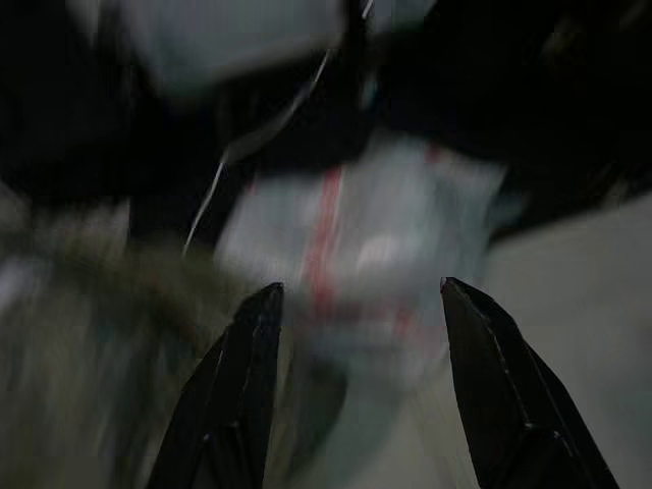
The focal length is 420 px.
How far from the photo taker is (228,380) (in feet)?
0.26

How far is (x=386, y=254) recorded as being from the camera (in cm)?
71.8

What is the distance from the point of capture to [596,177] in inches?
40.82

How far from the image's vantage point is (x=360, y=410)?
0.85 meters

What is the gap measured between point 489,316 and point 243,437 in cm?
5.5

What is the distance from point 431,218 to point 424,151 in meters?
0.43

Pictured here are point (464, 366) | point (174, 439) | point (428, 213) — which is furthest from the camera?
point (428, 213)

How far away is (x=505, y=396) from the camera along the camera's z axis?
76 mm

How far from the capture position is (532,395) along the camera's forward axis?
7.4 cm

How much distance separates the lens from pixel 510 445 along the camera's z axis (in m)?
0.07

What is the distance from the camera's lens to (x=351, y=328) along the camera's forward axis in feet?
2.70

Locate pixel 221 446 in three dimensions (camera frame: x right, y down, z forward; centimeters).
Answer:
(-1.8, 3.4, 6.9)

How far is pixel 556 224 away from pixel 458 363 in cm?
101.8

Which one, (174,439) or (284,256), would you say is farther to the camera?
(284,256)

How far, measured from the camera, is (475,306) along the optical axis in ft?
0.32

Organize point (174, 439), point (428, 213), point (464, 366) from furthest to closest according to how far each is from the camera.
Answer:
point (428, 213)
point (464, 366)
point (174, 439)

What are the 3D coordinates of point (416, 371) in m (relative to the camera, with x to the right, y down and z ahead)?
(0.165, 0.255, 0.827)

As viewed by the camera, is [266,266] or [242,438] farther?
[266,266]

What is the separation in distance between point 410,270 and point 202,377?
0.66m

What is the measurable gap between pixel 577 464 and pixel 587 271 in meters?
1.00

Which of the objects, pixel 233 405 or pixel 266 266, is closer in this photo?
pixel 233 405

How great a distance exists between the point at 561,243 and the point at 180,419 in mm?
1048

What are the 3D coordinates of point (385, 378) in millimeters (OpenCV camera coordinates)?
(106, 270, 831)
